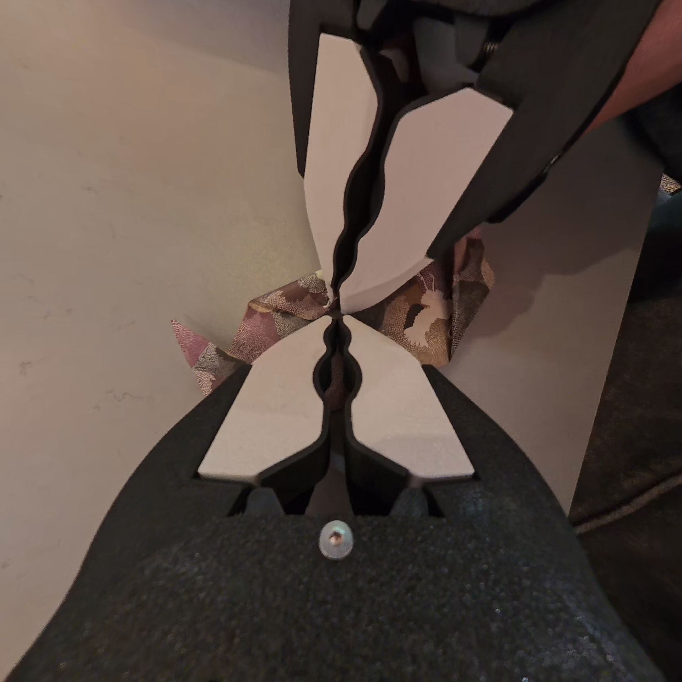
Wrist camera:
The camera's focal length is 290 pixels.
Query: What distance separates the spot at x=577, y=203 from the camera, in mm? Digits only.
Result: 150
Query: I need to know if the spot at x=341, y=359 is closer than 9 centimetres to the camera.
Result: No.
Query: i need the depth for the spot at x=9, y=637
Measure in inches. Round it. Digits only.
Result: 5
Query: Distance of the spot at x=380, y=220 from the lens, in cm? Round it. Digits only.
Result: 10
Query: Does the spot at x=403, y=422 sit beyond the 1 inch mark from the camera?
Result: Yes.
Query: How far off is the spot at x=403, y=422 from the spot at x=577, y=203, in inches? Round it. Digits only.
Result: 6
